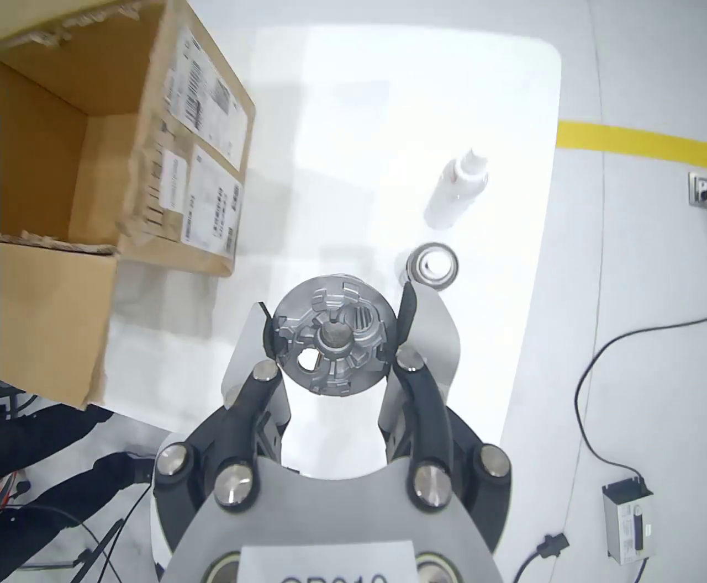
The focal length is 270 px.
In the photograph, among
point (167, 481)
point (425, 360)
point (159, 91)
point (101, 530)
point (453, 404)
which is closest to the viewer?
point (167, 481)

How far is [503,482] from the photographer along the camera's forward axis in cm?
6.6

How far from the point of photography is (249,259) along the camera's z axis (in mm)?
356

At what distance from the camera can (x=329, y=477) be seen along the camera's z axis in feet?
1.092

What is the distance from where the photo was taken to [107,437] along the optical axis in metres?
1.023

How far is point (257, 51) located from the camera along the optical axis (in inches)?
13.88

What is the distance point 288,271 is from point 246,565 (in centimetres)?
31.4

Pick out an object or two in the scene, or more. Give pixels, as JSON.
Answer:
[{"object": "clear plastic bottle", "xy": [457, 188]}, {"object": "small metal ring", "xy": [432, 266]}]

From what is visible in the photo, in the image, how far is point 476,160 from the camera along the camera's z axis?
0.189 m

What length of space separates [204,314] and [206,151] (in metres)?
0.207

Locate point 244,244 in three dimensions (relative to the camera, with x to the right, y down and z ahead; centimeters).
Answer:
(-13.5, -5.7, 35.7)

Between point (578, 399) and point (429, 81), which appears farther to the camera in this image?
point (578, 399)

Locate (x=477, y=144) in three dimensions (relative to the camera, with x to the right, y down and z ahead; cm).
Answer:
(15.9, -17.3, 31.0)

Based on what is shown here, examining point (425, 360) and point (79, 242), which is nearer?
point (425, 360)

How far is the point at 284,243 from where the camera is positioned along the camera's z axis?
0.348m

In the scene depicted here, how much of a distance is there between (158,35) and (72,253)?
190 millimetres

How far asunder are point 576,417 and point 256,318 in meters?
1.091

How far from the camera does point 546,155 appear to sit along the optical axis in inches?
11.74
